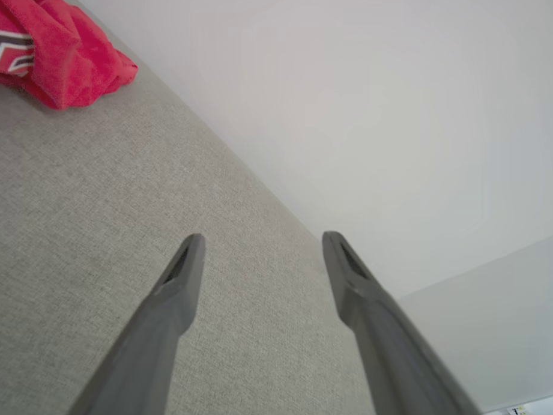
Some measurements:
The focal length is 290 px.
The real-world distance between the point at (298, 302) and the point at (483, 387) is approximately 1437 millimetres.
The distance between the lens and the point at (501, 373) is 1183 millimetres.
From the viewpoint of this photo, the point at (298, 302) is 334 millimetres away.
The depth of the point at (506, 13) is 478 millimetres.
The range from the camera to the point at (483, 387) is 1244 millimetres.
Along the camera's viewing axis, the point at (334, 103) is 561 millimetres out.
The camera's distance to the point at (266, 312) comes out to 282 millimetres.
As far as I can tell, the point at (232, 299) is 257 millimetres from the camera.
